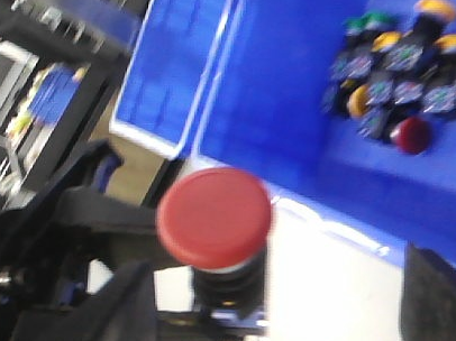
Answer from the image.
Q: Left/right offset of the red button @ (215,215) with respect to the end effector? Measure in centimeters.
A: 2.0 left
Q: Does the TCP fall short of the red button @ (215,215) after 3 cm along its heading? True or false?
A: True.
